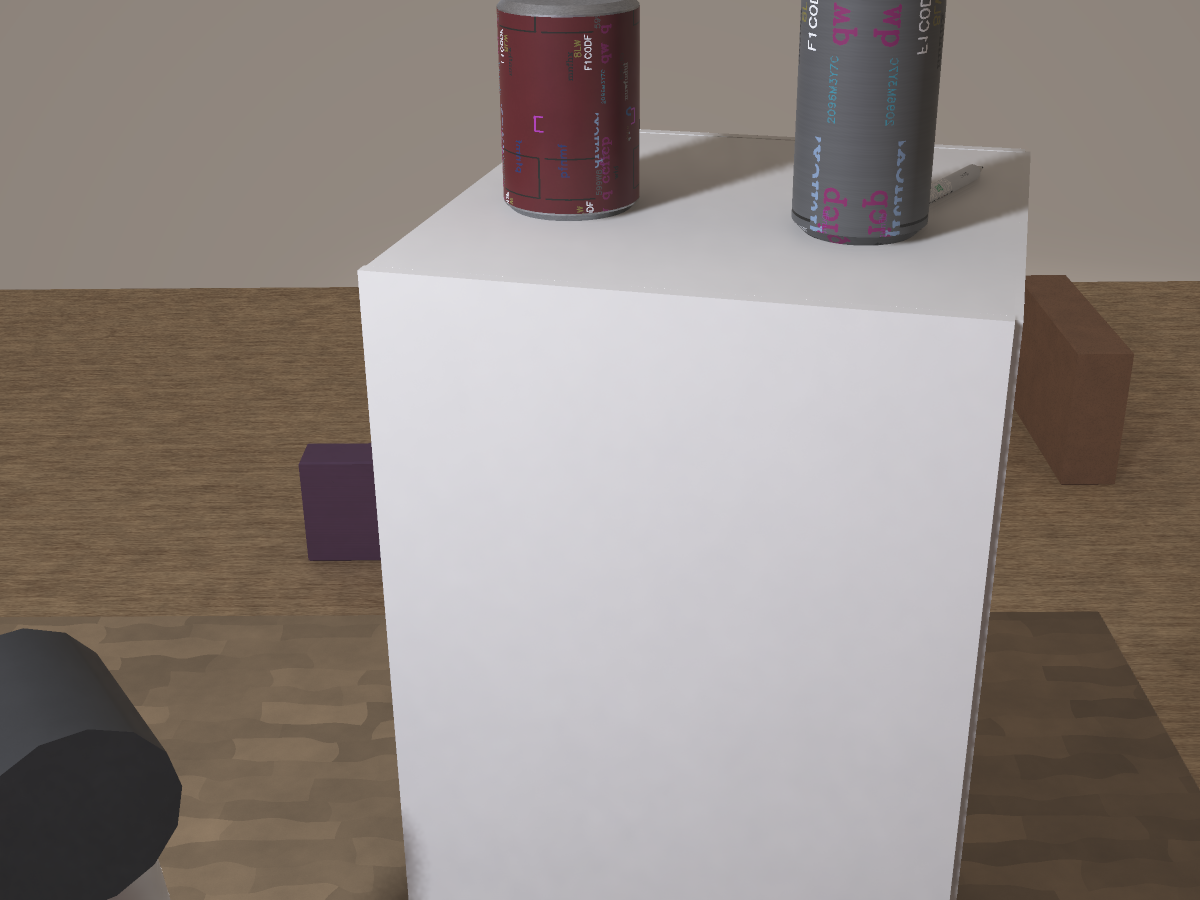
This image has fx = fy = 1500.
From the can located at (570,107), how far is the surface at (185,891)?
0.69 m
What is the distance between the camera and the can located at (570,107)?
0.76 m
what depth is the surface at (1119,372) at
3.49 m
Compared to the surface at (914,821), how much farther from the lens is the surface at (23,415)?
3.30 m
